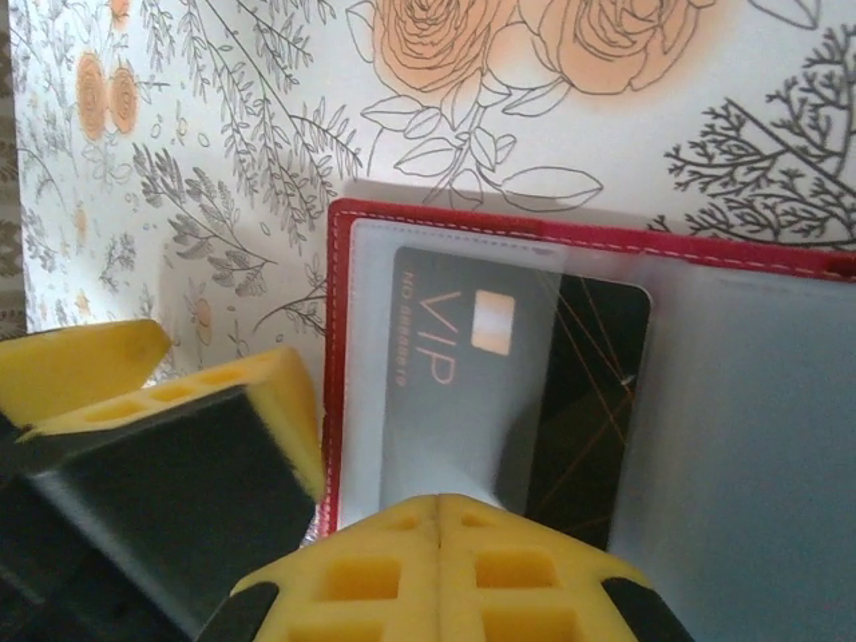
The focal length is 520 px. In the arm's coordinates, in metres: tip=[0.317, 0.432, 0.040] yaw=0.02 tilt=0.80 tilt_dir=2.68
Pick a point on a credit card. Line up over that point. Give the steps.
Credit card: at (462, 375)
Spot straight below the gripper: (500, 485)
Error right in the picture ≈ -0.009 m
Error up in the picture ≈ 0.022 m
Picture right, in the arm's axes = (cos(yaw), sin(yaw)) = (cos(0.02), sin(0.02)) = (1.000, 0.020)
Picture up, in the arm's axes = (-sin(yaw), cos(yaw)) = (-0.020, 1.000)
Move = error right * picture right + error up * picture up = -0.009 * (1.000, 0.020) + 0.022 * (-0.020, 1.000) = (-0.009, 0.022) m
Target = tip + move = (0.317, 0.432) + (-0.009, 0.022) = (0.308, 0.454) m
Length of the move = sqrt((-0.009)^2 + 0.022^2) = 0.024 m
Lined up before moving (within 0.02 m)? 0.024 >= 0.02, so no
